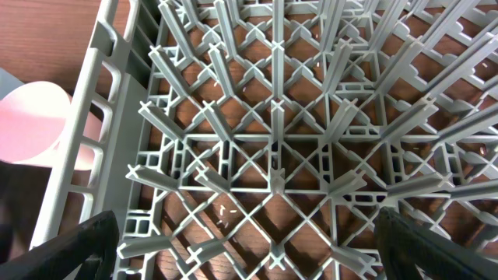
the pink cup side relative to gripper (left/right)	Left
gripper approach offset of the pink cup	14 cm
